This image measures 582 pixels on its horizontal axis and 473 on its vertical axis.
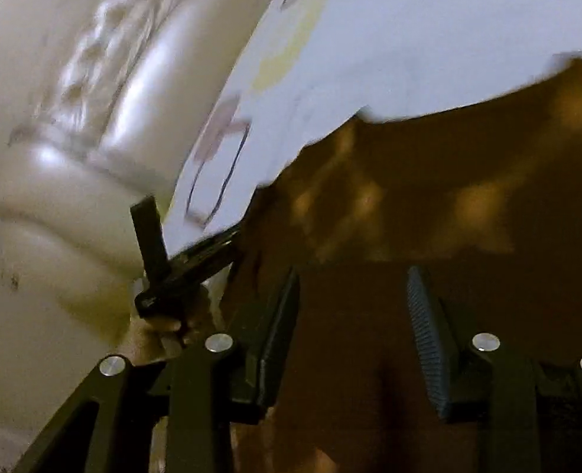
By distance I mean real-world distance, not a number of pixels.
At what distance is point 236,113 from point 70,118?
54.8 centimetres

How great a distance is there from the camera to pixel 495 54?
0.186m

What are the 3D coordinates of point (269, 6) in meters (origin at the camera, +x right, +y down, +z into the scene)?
(-0.089, -0.679, 0.934)

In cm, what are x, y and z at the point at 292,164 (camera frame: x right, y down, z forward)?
(0.1, -7.3, 36.6)

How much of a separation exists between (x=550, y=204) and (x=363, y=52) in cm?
28.6

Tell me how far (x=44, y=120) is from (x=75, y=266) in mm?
425

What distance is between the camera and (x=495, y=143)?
6.44 inches

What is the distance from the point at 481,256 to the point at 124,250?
37.15 inches

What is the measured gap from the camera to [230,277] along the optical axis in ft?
1.299

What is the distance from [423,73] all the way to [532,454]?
0.882ft

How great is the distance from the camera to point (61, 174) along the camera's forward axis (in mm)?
850

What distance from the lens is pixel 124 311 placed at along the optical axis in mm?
1029

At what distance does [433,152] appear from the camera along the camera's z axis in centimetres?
20.4

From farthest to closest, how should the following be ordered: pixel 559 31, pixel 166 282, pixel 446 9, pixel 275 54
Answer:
1. pixel 275 54
2. pixel 166 282
3. pixel 446 9
4. pixel 559 31

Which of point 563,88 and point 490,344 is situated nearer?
point 490,344

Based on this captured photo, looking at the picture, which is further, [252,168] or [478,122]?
[252,168]

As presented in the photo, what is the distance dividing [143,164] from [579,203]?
97.2cm

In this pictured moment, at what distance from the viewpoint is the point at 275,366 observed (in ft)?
0.275

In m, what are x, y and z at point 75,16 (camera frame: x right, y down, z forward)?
(-0.854, -0.754, 1.002)

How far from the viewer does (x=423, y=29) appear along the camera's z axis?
0.265 meters

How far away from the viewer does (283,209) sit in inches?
14.09

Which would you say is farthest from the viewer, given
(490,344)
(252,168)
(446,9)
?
(252,168)

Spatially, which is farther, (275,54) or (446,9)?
(275,54)
